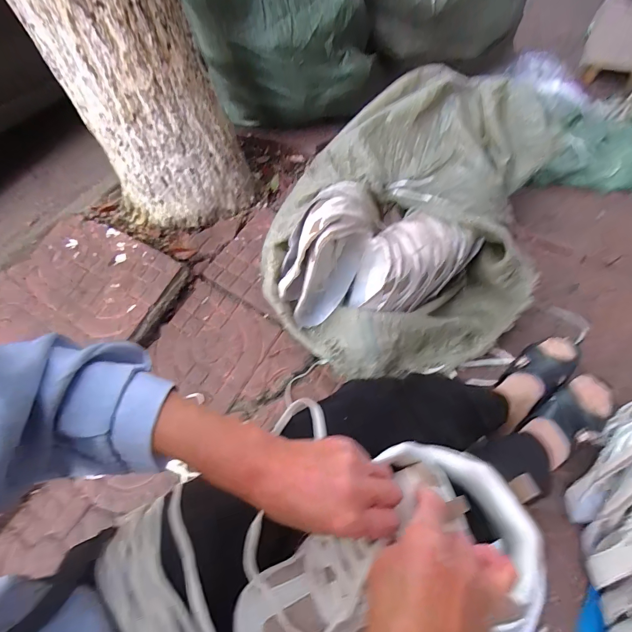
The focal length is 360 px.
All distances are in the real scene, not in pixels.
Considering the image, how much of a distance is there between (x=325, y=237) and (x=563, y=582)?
669 mm

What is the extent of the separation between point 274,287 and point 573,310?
649 mm

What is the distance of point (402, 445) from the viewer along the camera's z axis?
0.305 metres

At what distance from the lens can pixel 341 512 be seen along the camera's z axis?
23.8cm

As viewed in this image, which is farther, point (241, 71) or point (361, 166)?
point (241, 71)

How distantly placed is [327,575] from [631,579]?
48.4 centimetres

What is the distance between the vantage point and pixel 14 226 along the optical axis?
1.693 metres

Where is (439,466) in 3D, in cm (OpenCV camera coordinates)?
(10.6, 12.9, 31.4)

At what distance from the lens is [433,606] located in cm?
19.8

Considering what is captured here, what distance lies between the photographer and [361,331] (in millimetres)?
709

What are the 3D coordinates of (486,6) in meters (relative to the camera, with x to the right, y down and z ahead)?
(0.473, -0.857, 1.009)

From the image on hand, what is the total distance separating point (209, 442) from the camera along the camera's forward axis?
0.273 m

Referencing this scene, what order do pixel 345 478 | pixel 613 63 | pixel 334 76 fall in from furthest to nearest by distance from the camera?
1. pixel 613 63
2. pixel 334 76
3. pixel 345 478

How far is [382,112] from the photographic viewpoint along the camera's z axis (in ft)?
2.645

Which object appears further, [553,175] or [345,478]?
[553,175]

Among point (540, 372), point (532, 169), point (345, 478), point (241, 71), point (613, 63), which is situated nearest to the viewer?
point (345, 478)

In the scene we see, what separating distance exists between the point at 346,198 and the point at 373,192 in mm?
55

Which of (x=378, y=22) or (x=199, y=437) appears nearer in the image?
(x=199, y=437)

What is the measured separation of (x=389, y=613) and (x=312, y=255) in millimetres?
548

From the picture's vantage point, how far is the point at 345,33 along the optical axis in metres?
1.064

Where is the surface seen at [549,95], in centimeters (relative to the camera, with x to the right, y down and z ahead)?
(72.2, -68.0, 112.6)

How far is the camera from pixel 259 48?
1.075 meters

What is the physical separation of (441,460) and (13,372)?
1.095 feet
